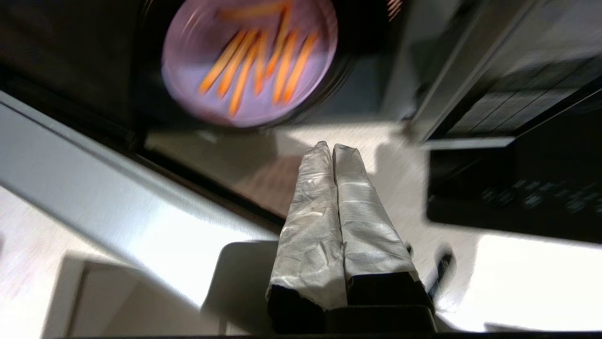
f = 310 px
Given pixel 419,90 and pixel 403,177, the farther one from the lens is pixel 403,177.
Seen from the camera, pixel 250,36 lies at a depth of 14.5 in.
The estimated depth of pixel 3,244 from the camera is 17.5 in.
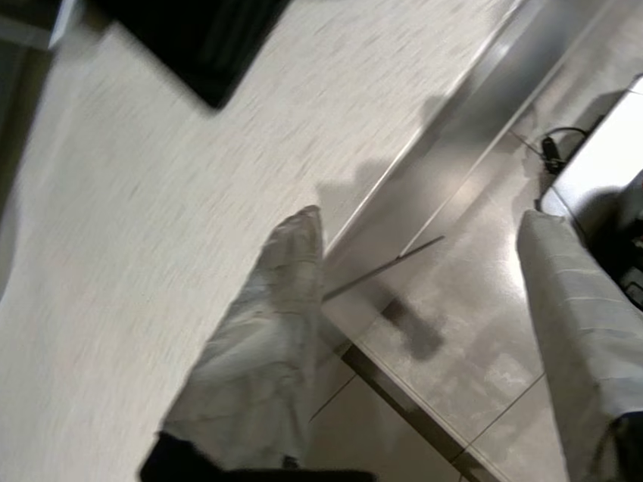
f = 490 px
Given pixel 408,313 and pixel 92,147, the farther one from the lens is pixel 408,313.
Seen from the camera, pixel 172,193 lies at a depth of 13.0 in.
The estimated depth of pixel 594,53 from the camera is 35.2 in.
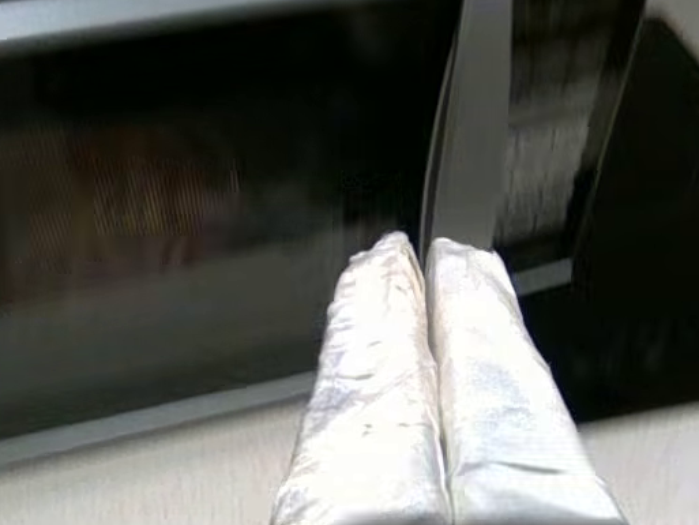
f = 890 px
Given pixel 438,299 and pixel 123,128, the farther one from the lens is pixel 123,128.
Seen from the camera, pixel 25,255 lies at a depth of 16.2 in.
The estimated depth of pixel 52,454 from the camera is 19.9 in.
